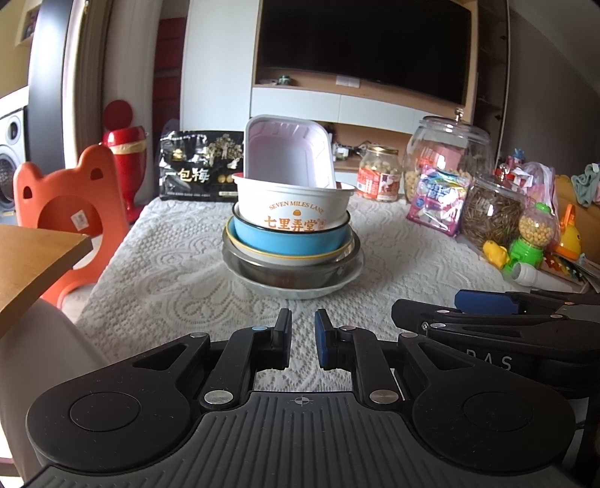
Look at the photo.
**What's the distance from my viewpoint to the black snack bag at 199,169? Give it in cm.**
I'd estimate 58.6 centimetres.

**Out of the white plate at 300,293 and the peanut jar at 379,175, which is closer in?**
The white plate is the nearer one.

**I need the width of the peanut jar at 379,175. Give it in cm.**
I'd put it at 11.8 centimetres.

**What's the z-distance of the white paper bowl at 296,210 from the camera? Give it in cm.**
Depth: 27.3 centimetres.

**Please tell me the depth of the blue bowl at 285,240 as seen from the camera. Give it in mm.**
Maybe 282 millimetres.

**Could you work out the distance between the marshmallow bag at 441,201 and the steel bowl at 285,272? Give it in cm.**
approx 45.9 centimetres

